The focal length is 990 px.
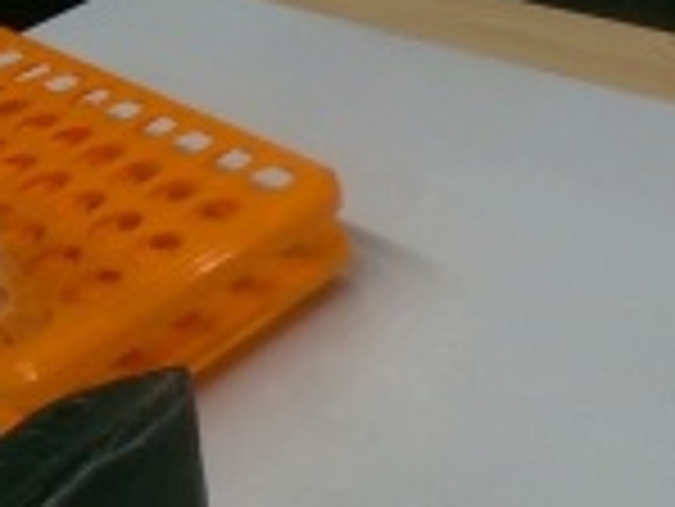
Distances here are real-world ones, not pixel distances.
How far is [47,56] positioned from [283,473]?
9.65 inches

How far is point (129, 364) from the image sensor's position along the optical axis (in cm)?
31.8

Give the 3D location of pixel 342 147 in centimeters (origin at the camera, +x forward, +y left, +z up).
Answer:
(45.0, -0.4, 4.6)

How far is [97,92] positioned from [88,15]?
217 mm

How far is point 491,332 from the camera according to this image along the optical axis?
0.33 metres

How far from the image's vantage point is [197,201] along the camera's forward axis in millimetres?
344

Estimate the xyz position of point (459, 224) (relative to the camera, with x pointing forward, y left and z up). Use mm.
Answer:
(383, -47, 11)

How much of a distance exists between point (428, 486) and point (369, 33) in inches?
12.41

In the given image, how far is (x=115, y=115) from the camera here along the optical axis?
408 millimetres

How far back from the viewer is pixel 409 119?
45.8 cm

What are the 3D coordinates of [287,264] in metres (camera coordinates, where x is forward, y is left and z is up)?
(0.346, 0.015, -0.004)

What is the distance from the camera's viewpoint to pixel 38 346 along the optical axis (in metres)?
0.30

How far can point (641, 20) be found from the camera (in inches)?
62.04

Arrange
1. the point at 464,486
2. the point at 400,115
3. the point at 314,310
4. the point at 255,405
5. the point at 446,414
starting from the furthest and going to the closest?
1. the point at 400,115
2. the point at 314,310
3. the point at 255,405
4. the point at 446,414
5. the point at 464,486

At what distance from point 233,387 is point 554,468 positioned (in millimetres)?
114

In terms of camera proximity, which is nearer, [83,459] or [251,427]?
[83,459]

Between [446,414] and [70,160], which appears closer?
[446,414]

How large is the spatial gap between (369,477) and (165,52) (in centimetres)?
34.0

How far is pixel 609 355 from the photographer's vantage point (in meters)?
0.31

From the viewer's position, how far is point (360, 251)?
38.5 centimetres

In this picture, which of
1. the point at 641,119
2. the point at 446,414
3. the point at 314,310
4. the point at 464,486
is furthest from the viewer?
the point at 641,119

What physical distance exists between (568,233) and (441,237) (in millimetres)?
48

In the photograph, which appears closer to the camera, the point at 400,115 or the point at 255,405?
the point at 255,405
